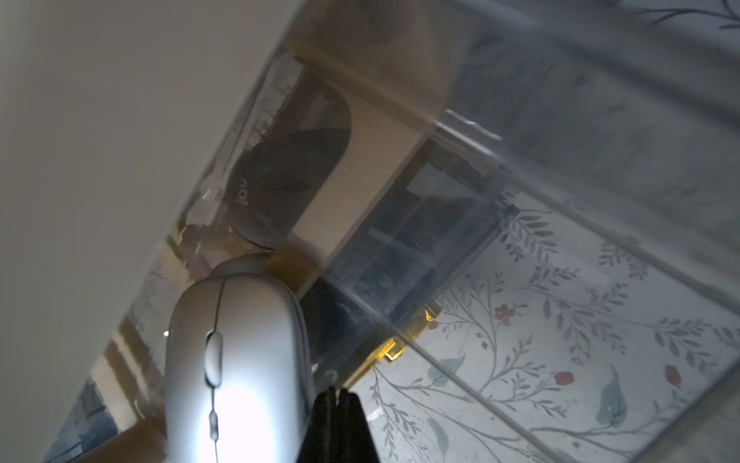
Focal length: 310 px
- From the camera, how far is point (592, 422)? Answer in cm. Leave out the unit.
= 20.0
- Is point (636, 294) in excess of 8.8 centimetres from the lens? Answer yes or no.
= yes
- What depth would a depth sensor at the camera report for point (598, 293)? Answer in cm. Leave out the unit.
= 20.6
